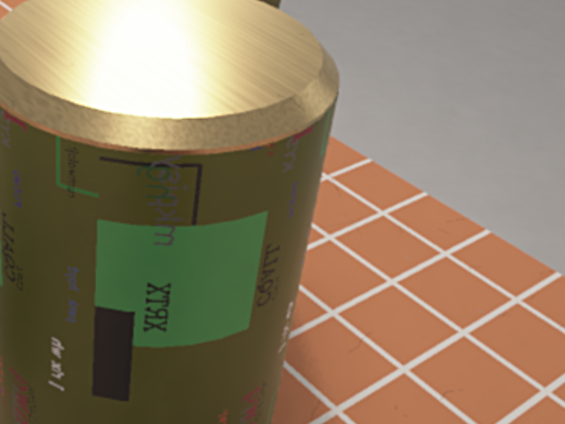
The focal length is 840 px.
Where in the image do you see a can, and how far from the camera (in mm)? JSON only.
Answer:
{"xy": [146, 231], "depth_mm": 149}

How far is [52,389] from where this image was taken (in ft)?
0.580

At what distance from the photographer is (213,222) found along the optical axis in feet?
0.499

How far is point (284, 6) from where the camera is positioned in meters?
2.680

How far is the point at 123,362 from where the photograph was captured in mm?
168

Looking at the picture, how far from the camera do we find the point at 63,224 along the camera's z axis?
15.1 centimetres

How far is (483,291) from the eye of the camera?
0.298 m

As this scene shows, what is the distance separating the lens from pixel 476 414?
251 millimetres
